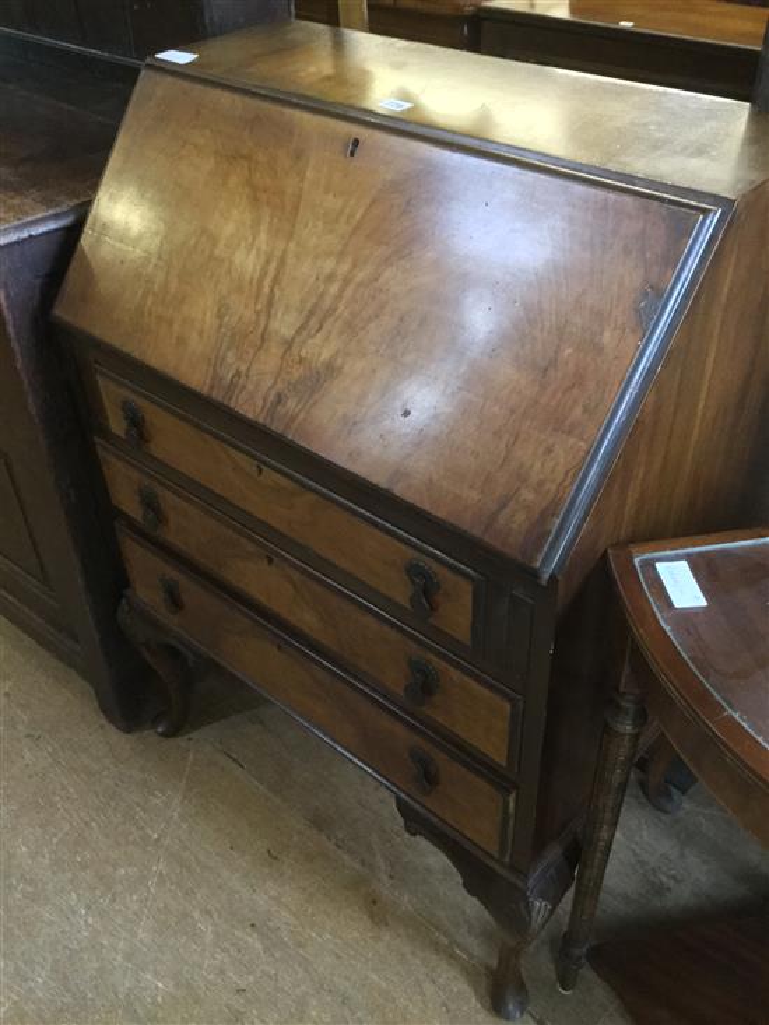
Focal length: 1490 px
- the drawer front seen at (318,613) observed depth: 1.79m
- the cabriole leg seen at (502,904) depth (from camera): 1.81m
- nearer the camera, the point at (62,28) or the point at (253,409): the point at (253,409)
